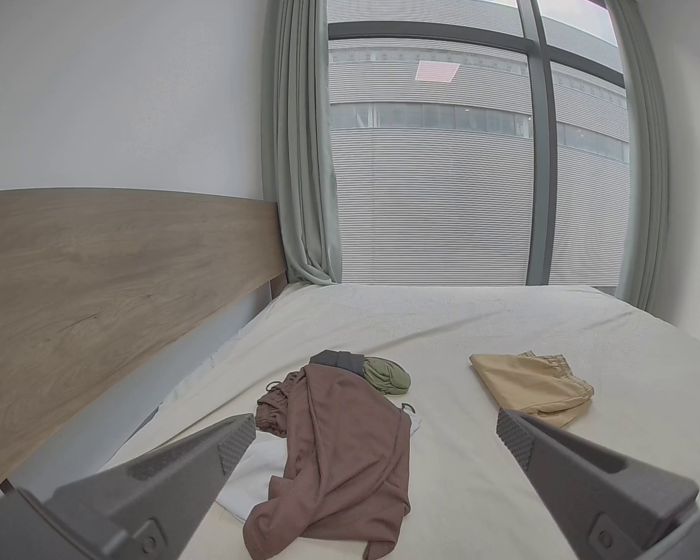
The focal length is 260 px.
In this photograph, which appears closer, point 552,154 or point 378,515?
point 378,515

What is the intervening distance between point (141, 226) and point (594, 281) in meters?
2.380

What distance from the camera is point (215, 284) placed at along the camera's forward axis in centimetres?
81.7

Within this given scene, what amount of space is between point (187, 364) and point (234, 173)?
0.782 meters

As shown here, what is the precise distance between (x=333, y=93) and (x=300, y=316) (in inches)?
50.45

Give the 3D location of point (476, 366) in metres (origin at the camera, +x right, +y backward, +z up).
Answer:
(0.321, -0.598, -0.221)

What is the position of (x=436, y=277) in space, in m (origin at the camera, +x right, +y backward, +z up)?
(0.538, -1.560, 0.018)

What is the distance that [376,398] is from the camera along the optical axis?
0.502 metres

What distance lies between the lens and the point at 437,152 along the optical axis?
4.565 ft

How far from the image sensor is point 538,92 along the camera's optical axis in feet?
3.910

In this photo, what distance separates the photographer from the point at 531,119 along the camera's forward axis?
1285mm

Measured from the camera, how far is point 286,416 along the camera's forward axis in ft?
1.399

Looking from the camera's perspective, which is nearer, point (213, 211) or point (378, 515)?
point (378, 515)

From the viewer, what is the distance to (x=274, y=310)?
1070 millimetres

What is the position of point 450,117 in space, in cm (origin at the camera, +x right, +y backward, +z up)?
(58.1, -133.1, 97.9)

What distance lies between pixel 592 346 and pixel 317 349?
0.914 m

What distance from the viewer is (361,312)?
1051 millimetres

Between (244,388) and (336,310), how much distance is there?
56.7cm

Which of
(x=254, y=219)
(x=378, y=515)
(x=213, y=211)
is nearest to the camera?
(x=378, y=515)

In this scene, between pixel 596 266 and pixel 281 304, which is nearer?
pixel 281 304

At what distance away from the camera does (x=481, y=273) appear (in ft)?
5.066

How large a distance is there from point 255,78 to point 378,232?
1.110 m

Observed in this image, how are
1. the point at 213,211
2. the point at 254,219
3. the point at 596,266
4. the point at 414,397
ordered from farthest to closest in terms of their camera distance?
1. the point at 596,266
2. the point at 254,219
3. the point at 213,211
4. the point at 414,397
